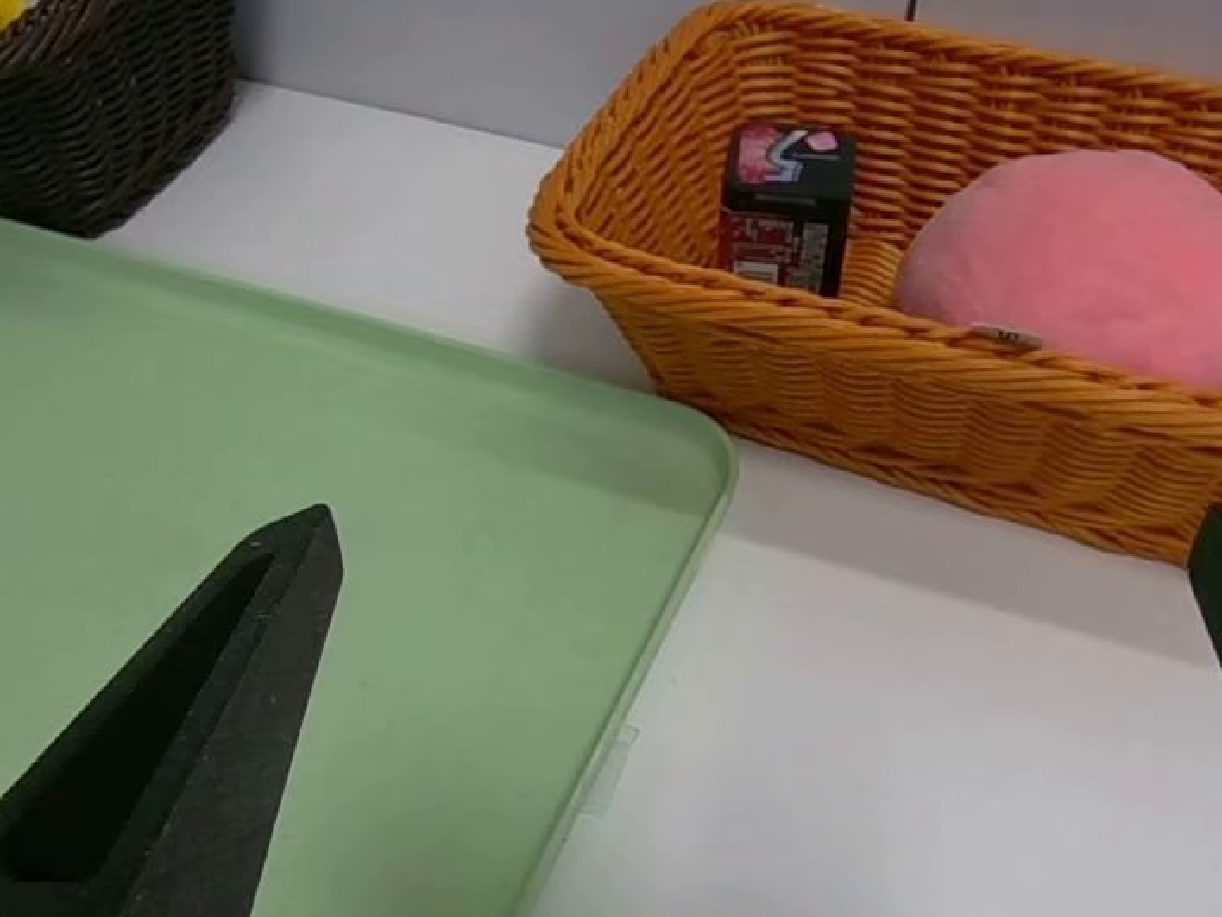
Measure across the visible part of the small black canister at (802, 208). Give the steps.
Real span ≈ 3.9 cm
Opposite edges: (721, 198), (848, 214)
Span in pixels = sqrt((848 - 721)^2 + (214 - 198)^2) = 128 px
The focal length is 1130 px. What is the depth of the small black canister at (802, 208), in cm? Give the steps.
Depth = focal length * real span / span in pixels = 1130 * 3.9 / 128 = 34.4 cm
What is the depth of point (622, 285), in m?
0.329
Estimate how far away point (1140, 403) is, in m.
0.298
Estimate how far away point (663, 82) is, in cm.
40.8
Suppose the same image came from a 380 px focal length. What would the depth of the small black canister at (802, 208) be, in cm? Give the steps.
Depth = focal length * real span / span in pixels = 380 * 3.9 / 128 = 11.6 cm
